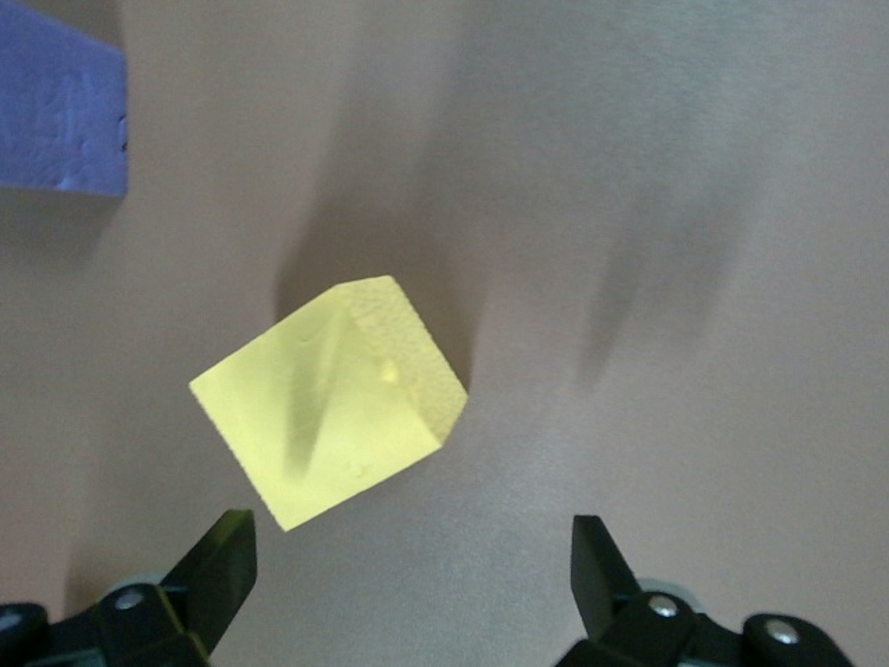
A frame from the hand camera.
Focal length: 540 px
Should you shift left or right to be lined up with the placed yellow block at (343, 395)?
Answer: Left.
Should you shift left or right to be lined up with the purple block at (63, 79)?
Answer: Left.
How much farther forward along the gripper's axis is the placed yellow block at (343, 395) than the fingertips, in cm?
Answer: Close to 0.6cm.
How far from the camera would you say the purple block at (63, 79) is, in cm?
Answer: I'd say 19.8cm.
